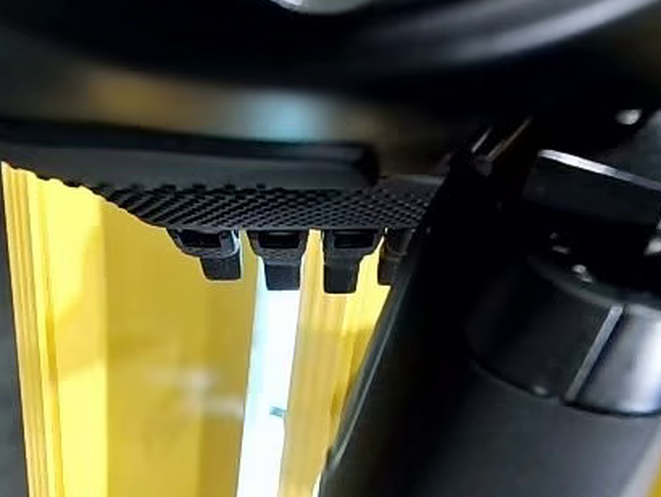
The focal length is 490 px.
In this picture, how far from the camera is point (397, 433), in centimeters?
Its depth is about 6.2 centimeters.
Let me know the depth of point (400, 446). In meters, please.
The depth is 0.062 meters.
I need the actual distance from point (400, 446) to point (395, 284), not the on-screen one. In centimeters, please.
About 2.2 centimeters.
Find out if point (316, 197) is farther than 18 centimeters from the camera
no
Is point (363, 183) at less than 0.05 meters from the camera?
no
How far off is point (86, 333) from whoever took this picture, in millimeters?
Approximately 578 millimeters.
